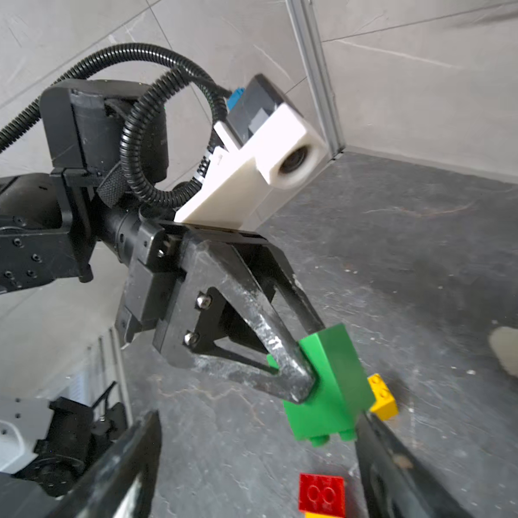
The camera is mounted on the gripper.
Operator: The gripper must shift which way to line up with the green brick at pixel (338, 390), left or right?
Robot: right
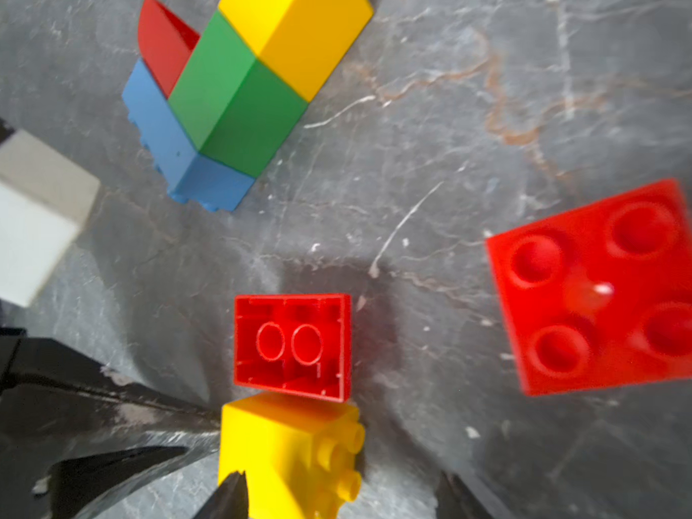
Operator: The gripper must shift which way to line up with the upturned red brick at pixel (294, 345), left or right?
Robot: left
